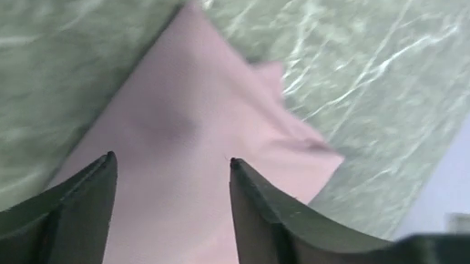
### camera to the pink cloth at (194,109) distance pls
20.9cm.

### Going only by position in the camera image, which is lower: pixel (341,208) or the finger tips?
Pixel (341,208).

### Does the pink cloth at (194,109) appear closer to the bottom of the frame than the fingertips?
No.

